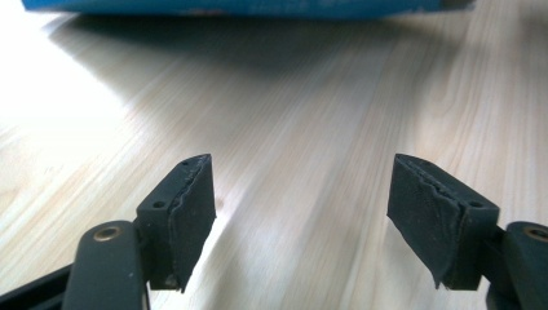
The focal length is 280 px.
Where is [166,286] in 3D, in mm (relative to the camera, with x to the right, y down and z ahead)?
(-27, 32, 69)

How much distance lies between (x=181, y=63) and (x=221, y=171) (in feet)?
0.283

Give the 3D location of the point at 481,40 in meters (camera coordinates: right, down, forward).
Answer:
(0.147, -0.081, 0.198)

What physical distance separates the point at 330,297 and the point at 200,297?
49 millimetres

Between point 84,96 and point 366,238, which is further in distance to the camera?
point 84,96

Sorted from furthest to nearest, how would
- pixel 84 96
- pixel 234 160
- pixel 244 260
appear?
pixel 84 96 > pixel 234 160 > pixel 244 260

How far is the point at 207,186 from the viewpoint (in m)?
0.094

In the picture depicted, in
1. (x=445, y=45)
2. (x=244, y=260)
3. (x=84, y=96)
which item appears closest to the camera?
(x=244, y=260)

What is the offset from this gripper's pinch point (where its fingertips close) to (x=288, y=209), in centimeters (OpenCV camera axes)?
(-0.3, 1.7, 1.2)

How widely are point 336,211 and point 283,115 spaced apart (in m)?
0.061

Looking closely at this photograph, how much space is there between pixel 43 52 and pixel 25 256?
0.140 m

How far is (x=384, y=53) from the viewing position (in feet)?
0.618

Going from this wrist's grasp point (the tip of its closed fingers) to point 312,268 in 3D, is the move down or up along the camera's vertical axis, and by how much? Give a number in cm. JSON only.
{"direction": "down", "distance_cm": 3.8}

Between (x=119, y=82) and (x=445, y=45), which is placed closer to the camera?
(x=119, y=82)

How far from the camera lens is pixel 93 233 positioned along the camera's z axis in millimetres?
63

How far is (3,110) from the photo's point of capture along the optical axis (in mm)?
156

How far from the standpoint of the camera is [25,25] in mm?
201

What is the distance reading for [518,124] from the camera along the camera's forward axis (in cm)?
15.5

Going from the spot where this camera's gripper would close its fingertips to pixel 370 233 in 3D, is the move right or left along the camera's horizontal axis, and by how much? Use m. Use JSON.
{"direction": "right", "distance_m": 0.032}

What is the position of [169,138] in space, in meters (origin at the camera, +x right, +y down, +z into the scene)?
(-0.055, -0.009, 0.146)

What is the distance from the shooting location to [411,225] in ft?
0.262

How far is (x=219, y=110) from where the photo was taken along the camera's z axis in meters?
0.158

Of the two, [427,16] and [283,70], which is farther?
[427,16]

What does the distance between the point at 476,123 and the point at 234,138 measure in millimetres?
134

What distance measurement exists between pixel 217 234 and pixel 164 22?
16.6cm

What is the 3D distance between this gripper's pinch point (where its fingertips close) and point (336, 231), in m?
0.032

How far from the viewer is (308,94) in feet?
0.542
